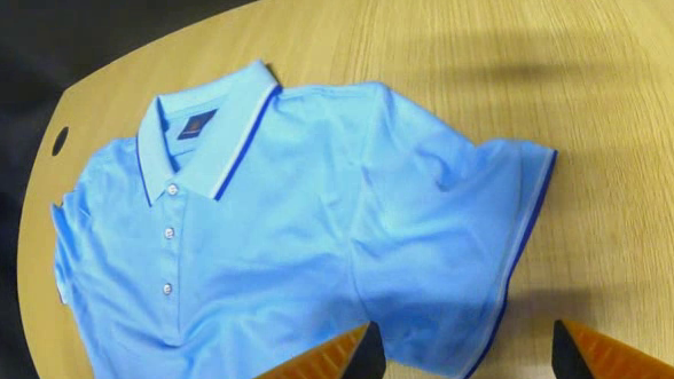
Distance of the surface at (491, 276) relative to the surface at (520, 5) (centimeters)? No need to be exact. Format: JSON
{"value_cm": 24}
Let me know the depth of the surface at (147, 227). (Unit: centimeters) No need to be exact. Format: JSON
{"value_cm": 28}
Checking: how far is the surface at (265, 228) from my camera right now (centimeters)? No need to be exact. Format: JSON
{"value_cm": 24}
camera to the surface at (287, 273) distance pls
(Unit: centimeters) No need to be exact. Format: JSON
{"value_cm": 22}
